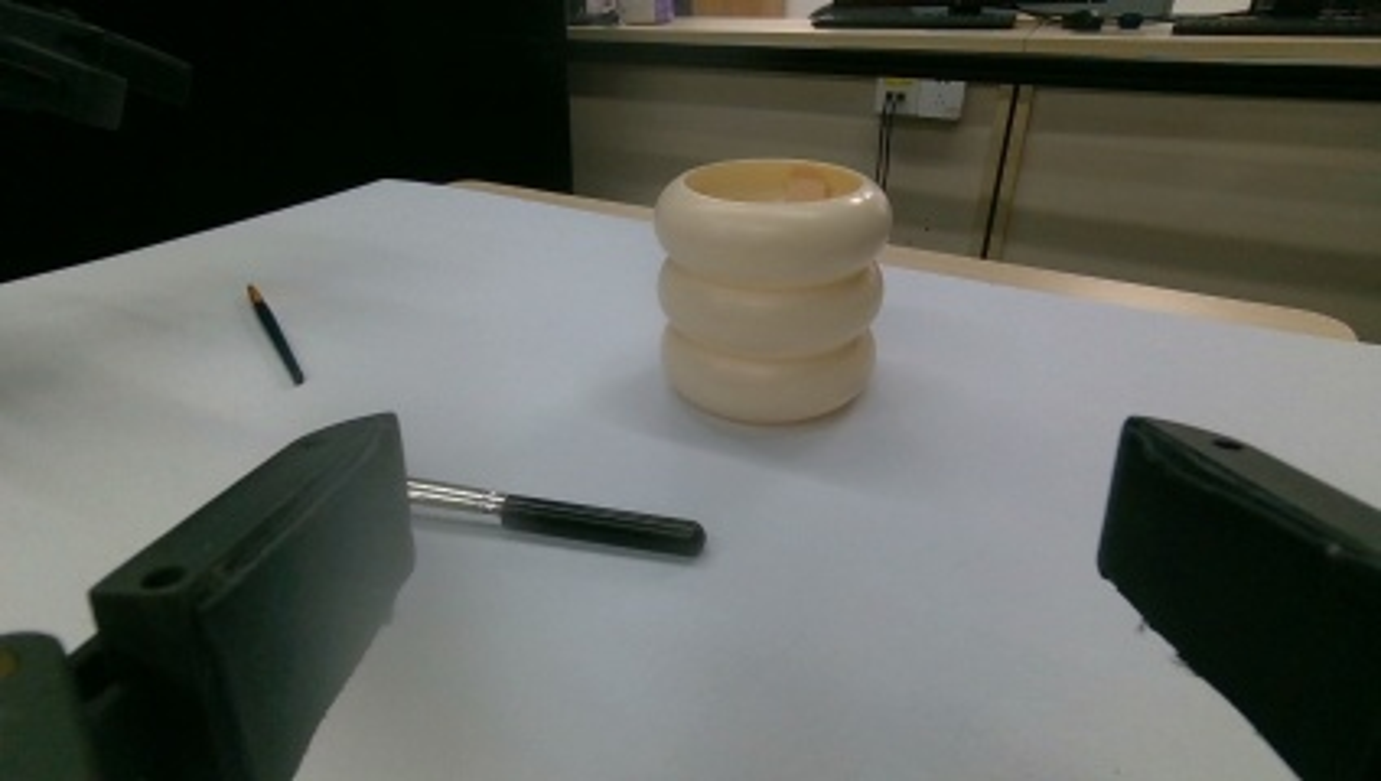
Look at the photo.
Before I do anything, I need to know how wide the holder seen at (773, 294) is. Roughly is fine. Something like 10 centimetres.
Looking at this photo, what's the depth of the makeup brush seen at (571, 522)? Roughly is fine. It's 25 centimetres away.
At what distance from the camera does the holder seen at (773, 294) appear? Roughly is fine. The holder seen at (773, 294) sits about 29 centimetres away.
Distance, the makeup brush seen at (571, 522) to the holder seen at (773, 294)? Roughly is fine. approx 12 centimetres
